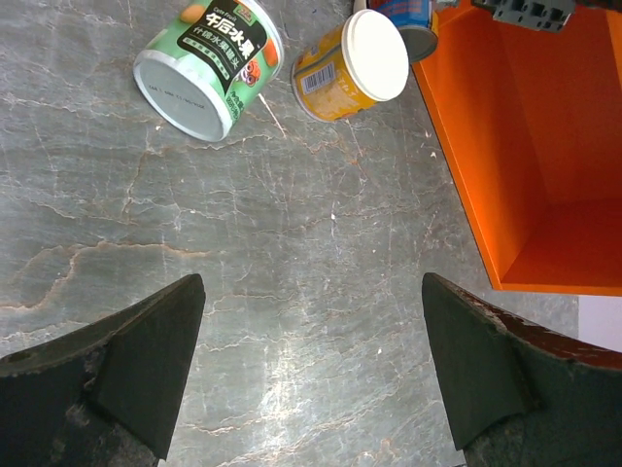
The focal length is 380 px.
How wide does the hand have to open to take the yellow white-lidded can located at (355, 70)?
Close to 6.2 cm.
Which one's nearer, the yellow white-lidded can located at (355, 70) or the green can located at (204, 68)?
Closer: the green can
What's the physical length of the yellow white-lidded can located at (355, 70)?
Probably 9.4 cm.
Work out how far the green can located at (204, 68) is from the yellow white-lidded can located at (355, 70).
Approximately 11.4 cm.
